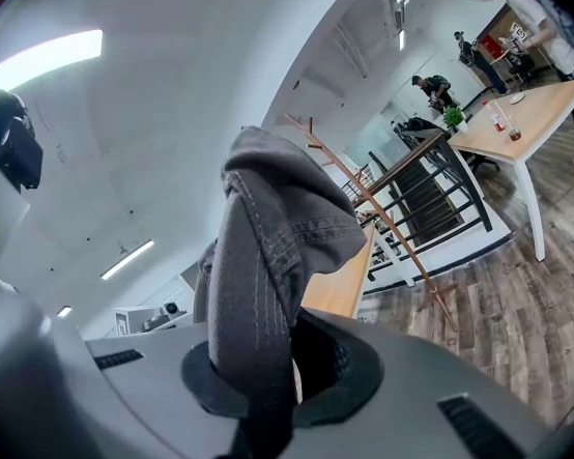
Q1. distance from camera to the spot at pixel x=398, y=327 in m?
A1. about 0.99 m

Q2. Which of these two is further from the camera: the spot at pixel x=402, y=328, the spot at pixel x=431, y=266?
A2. the spot at pixel x=431, y=266

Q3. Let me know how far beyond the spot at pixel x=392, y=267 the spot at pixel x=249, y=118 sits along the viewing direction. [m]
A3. about 0.26 m

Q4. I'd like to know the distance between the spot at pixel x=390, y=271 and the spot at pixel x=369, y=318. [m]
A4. about 0.52 m

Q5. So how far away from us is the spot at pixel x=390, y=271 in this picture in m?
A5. about 1.39 m

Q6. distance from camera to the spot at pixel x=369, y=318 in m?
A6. about 1.34 m

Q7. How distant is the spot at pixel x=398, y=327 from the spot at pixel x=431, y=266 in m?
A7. about 0.63 m

